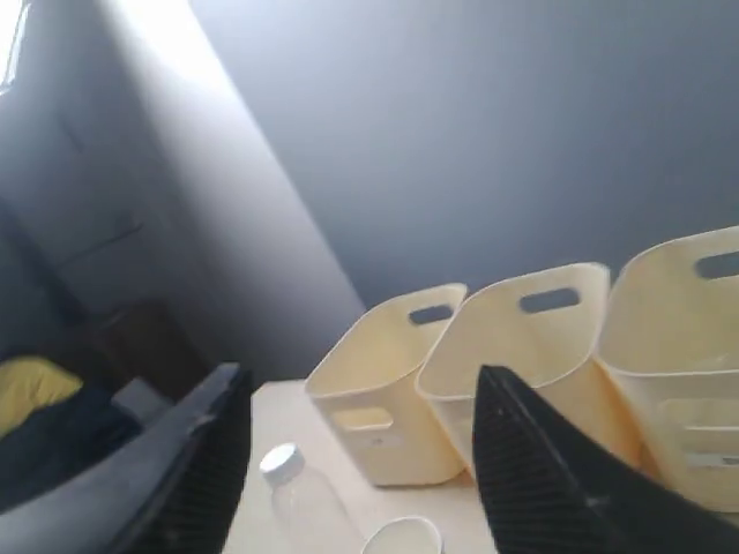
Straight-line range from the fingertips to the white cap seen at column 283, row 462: 429 mm.
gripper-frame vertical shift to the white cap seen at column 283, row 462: Down by 283 mm.
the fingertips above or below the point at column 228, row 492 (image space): Above.
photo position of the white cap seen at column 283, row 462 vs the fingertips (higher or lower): Lower.
